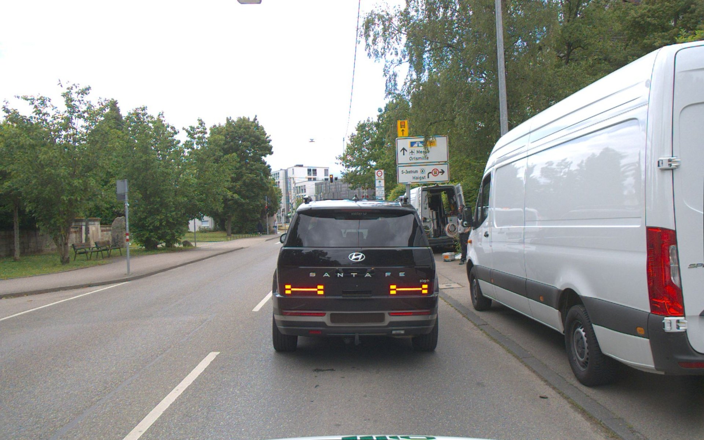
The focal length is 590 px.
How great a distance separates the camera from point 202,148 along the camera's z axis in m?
36.7

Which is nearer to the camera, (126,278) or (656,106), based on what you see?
(656,106)

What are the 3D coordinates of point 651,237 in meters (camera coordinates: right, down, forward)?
(2.06, 0.14, 4.15)

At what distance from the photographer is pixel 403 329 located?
5.99 meters

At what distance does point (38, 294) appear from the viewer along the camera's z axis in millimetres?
15035

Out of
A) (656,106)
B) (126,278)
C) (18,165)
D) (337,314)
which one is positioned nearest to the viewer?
(656,106)

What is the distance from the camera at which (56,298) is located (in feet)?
45.9

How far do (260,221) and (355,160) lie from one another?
51.2 ft

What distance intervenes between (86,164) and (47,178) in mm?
1364

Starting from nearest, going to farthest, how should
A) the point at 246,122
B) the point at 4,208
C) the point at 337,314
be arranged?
the point at 337,314, the point at 4,208, the point at 246,122

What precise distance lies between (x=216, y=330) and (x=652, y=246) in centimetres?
586

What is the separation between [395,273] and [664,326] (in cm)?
259

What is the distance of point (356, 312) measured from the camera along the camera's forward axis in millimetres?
5922

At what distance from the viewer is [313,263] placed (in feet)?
19.8

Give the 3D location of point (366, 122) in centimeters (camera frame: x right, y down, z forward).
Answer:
(95, -955, 6315)

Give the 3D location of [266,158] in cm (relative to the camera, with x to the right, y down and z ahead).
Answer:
(-919, -551, 5927)

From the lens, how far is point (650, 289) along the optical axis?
13.7 ft

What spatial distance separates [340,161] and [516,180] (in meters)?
55.7

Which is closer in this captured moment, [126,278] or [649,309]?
[649,309]

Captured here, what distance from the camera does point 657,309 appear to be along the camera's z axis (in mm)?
4101

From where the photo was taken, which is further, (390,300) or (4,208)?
(4,208)

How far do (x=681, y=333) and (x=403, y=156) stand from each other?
63.7 feet

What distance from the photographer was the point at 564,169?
227 inches
